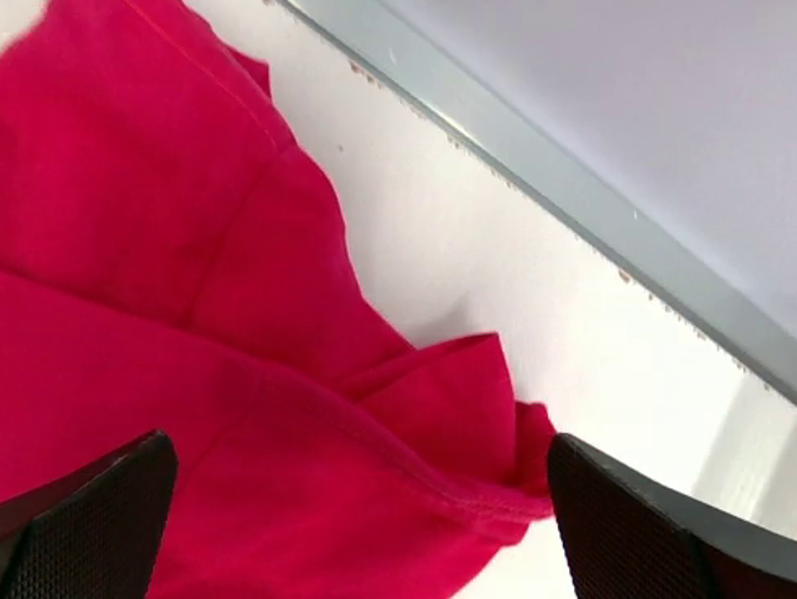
How far left or right of the fingertips is the crimson cloth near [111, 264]?
Answer: 7.0 cm to the left
Quick check: fingertips to the crimson cloth, along the approach axis, how far?
Answer: 5.6 cm
